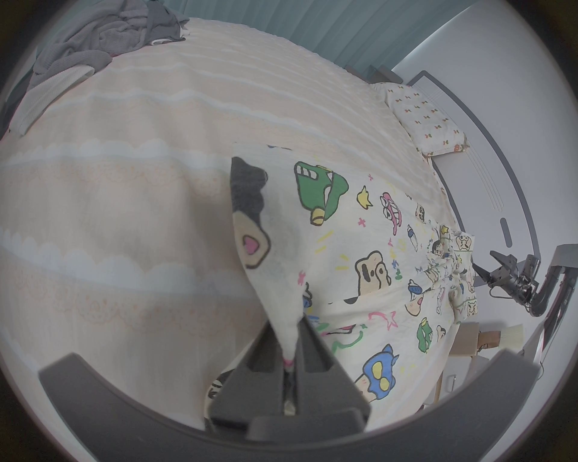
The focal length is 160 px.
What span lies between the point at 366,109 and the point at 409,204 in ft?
1.140

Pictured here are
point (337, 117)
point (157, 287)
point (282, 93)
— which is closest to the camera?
point (157, 287)

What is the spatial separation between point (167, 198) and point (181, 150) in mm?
37

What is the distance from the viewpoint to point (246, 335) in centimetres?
6.7

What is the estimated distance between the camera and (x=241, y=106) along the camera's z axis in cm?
12.3

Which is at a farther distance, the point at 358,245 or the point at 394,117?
the point at 394,117

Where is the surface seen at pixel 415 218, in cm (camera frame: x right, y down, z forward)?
(18.8, -1.8, 19.0)

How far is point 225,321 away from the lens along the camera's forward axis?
65mm

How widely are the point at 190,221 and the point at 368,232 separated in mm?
128

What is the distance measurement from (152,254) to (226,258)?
0.038 meters

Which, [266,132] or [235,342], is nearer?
[235,342]

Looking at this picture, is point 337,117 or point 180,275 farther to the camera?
point 337,117

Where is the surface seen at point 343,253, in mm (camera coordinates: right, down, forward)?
(39, 15, 105)

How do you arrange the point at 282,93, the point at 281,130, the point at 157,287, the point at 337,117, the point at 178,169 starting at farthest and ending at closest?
the point at 337,117, the point at 282,93, the point at 281,130, the point at 178,169, the point at 157,287

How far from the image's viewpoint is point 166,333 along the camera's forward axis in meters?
0.052

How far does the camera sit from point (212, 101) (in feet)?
0.360

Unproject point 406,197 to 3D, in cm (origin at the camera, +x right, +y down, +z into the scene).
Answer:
(17.0, -4.8, 18.8)

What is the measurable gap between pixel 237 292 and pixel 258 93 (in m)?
0.204

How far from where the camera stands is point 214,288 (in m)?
0.069

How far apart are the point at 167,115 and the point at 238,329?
15.9cm

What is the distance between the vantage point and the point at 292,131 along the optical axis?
0.139 m

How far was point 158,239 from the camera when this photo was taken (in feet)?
0.210

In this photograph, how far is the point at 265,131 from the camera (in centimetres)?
12.2
